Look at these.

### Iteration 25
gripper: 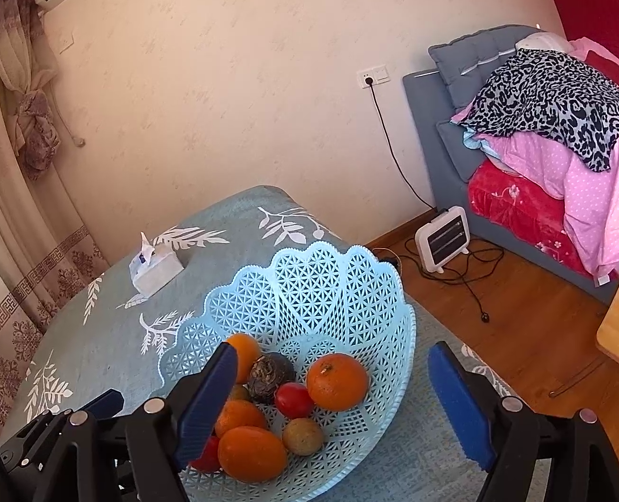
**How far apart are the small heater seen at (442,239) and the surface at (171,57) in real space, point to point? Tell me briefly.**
147.1 centimetres or so.


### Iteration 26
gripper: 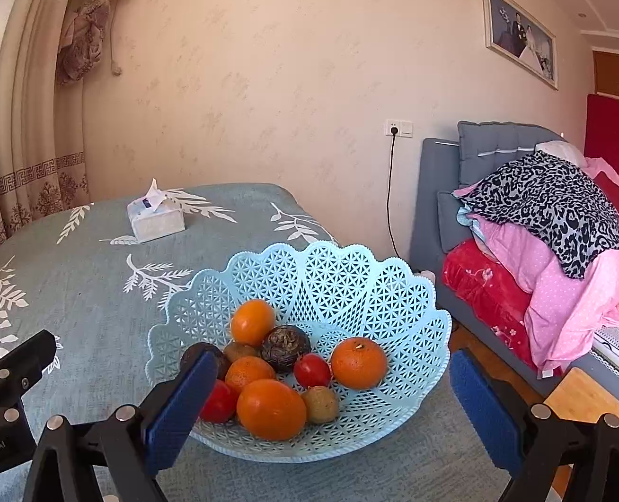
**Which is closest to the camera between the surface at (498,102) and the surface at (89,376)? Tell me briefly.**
The surface at (89,376) is nearer.

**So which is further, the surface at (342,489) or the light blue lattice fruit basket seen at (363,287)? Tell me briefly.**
The light blue lattice fruit basket seen at (363,287), I'd say.

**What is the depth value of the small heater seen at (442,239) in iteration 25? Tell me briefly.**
I'd say 123.9 centimetres.

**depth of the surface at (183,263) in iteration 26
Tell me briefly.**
It's roughly 37.6 centimetres from the lens.


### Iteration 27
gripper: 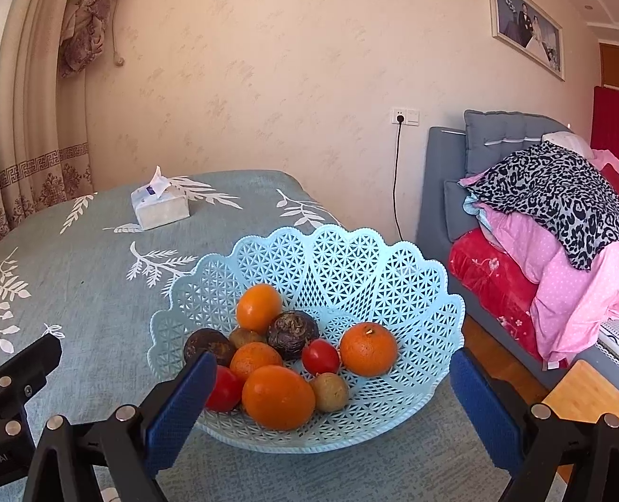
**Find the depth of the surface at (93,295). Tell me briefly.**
Roughly 27.7 centimetres.

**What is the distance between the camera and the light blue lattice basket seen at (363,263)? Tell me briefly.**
26.3 centimetres or so.

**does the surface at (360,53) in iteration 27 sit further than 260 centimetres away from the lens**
No.

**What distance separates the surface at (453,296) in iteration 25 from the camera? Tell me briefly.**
Estimated at 111.9 centimetres.

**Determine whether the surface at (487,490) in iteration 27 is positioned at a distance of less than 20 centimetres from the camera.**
Yes.

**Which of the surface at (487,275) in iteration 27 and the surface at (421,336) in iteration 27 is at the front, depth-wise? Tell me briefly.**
The surface at (421,336) in iteration 27 sits closer.

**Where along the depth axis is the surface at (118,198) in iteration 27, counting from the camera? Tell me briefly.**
The depth is 54.1 centimetres.

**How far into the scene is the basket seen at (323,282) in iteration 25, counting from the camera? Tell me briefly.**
24.8 centimetres or so.

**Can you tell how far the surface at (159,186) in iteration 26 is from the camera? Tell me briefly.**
Roughly 114.1 centimetres.

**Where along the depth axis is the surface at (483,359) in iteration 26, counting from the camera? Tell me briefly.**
Roughly 107.8 centimetres from the viewpoint.

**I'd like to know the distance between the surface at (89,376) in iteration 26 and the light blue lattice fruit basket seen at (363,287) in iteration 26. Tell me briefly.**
About 27.0 centimetres.

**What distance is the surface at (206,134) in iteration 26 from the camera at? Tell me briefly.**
Depth: 113.1 centimetres.

